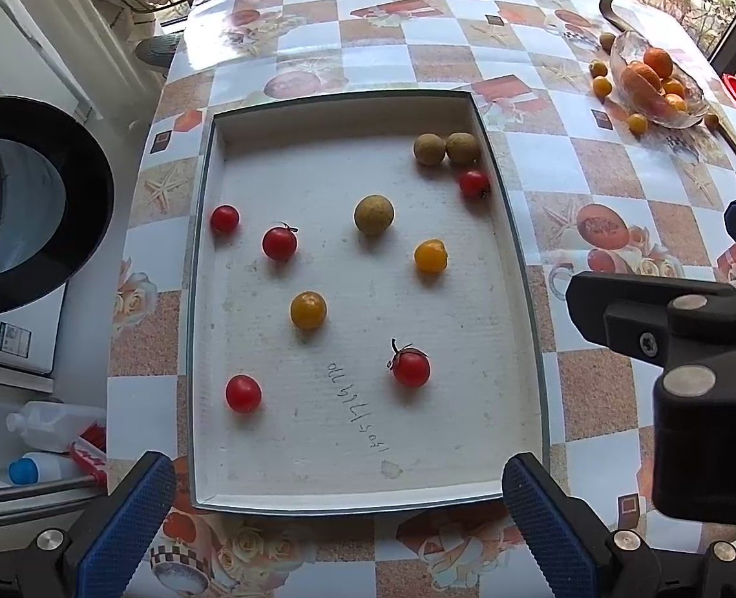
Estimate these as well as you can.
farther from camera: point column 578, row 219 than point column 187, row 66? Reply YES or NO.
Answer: NO
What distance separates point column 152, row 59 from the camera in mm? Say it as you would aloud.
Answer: seven hundred ninety-one millimetres
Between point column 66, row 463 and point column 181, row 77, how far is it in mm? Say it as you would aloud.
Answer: seven hundred twenty-nine millimetres
